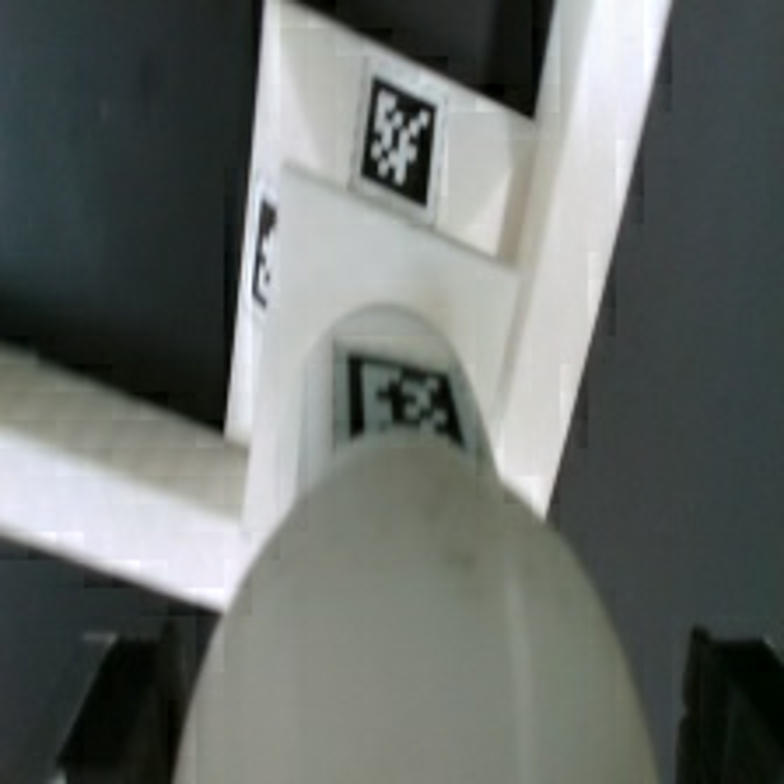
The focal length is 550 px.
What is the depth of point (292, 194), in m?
0.12
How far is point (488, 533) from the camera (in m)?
0.06
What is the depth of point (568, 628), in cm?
6.0
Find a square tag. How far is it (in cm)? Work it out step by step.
Location: (397, 145)
Edge pixels: (357, 139), (440, 150)
Size in the image = √((440 - 357)² + (150 - 139)²) = 84 px
Real size ≈ 2.5 cm
Distance = focal length · real size / size in the image = 550 · 2.5 / 84 = 16.4 cm
